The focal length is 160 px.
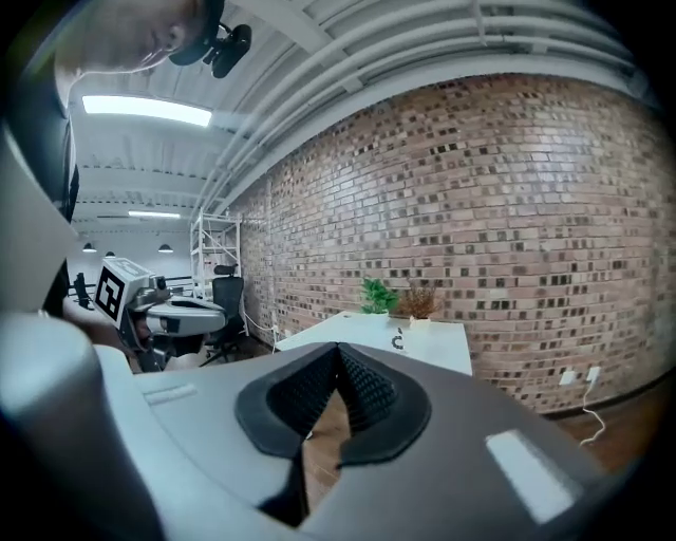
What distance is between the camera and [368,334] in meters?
0.775

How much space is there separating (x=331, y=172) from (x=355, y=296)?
0.996 metres

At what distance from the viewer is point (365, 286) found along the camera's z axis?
2.889 ft

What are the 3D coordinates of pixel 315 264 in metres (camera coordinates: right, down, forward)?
(-0.194, -0.008, 1.339)

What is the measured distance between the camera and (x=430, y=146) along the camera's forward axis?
0.756 m

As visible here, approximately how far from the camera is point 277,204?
64.30 inches

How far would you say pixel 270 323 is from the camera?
1.812 meters

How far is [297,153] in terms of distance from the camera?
1.431 m

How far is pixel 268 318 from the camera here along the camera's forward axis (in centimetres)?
184.2

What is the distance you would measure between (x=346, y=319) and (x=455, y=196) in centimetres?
97.8

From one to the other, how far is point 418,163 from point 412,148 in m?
0.119

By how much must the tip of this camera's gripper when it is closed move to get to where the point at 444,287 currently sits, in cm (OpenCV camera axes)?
(59.7, 7.2, 68.5)

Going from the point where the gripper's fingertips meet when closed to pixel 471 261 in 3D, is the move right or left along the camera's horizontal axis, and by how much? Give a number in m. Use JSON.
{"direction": "right", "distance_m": 0.710}

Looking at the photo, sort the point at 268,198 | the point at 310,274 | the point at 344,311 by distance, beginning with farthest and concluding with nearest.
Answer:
the point at 268,198 > the point at 310,274 > the point at 344,311

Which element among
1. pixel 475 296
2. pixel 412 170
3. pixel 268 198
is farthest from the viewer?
pixel 268 198

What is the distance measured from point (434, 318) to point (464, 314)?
169 mm

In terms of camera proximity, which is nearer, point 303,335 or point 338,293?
point 303,335

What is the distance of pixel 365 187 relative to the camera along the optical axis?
1.030 m

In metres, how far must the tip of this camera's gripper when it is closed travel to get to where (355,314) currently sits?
1.043

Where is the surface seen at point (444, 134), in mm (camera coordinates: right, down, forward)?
(637, -789, 694)

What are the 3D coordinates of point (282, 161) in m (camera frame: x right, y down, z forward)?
(-0.634, -1.191, 1.580)

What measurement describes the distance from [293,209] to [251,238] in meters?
0.921

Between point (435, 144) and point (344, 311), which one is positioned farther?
point (344, 311)

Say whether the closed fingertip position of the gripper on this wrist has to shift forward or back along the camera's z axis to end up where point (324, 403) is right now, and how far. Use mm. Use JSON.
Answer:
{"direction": "back", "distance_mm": 22}

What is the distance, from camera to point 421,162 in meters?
0.802

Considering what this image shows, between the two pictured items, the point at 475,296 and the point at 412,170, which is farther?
the point at 412,170

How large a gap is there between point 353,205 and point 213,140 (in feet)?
7.180
